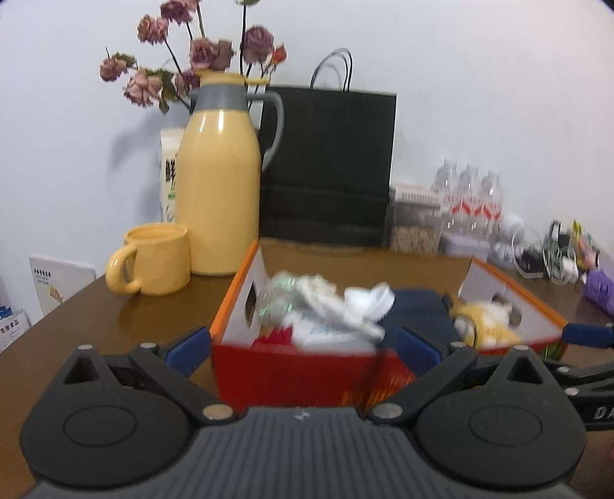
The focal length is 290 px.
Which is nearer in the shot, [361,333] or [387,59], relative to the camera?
[361,333]

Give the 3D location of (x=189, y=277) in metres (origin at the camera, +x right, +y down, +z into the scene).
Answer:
(-0.174, 0.040, 0.405)

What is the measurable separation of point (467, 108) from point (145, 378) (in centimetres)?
76.9

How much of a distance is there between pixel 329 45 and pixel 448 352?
68.1cm

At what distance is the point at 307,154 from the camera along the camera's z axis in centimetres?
53.2

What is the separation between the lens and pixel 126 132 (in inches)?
24.74

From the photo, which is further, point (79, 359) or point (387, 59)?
point (387, 59)

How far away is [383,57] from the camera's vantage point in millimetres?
549

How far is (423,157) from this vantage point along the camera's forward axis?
61.8 centimetres

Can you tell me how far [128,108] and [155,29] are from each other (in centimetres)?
30.6

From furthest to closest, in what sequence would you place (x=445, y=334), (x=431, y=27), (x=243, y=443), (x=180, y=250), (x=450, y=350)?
(x=431, y=27) > (x=180, y=250) > (x=445, y=334) > (x=450, y=350) > (x=243, y=443)

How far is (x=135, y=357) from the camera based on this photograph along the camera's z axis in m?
0.08

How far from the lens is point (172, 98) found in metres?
0.45

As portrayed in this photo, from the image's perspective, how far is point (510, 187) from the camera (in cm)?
61.9

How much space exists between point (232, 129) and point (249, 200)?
0.11 metres

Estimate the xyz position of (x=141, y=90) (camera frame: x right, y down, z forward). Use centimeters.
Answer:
(-28.0, -27.3, 38.1)

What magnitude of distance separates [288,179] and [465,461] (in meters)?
0.54

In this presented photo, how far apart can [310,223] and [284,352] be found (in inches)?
16.04

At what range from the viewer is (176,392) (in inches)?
2.50

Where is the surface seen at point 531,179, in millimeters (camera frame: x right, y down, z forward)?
(619, -196, 606)

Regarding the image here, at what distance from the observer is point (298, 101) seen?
0.51 meters

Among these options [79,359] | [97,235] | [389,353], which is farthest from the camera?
[97,235]

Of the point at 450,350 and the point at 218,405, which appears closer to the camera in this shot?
the point at 218,405
